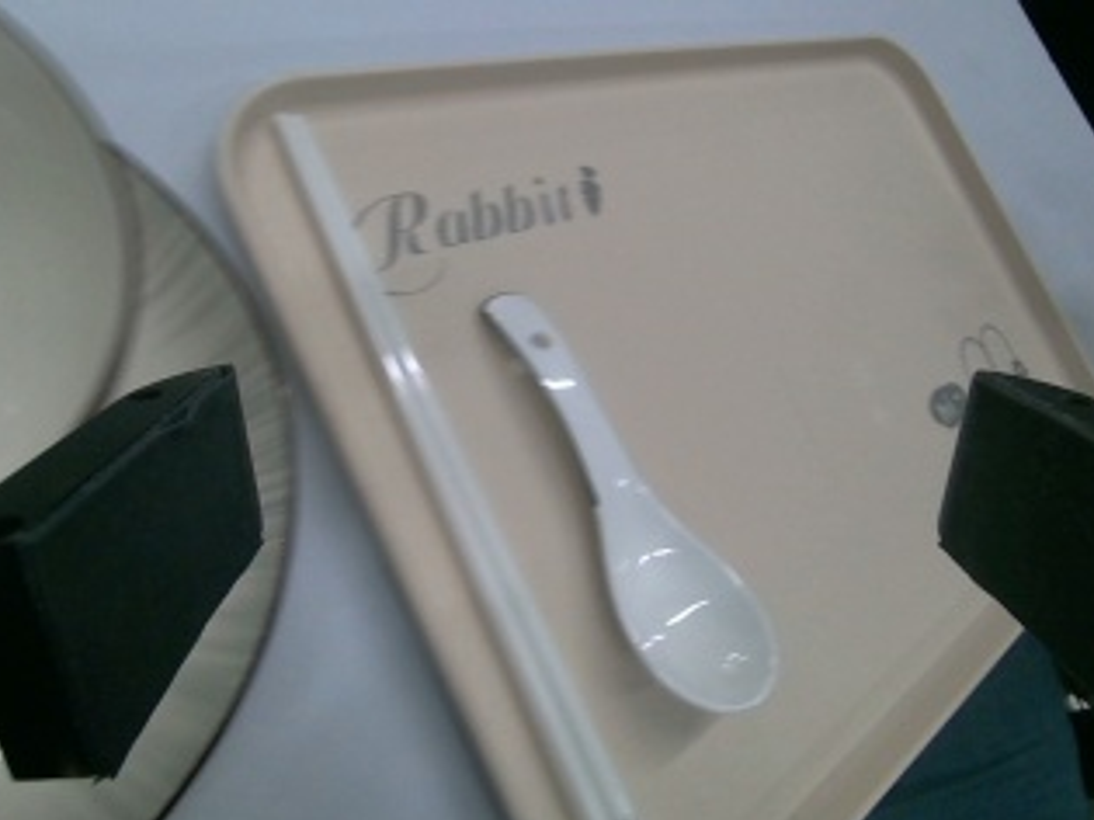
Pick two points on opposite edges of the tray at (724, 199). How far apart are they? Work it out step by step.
Actual span ≈ 26.6 cm
Opposite edges: (550, 60), (888, 784)
Span in the image = √((888 - 550)² + (784 - 60)²) = 799 px
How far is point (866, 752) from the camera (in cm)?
24.6
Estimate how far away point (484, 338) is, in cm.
22.3
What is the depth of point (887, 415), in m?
0.308
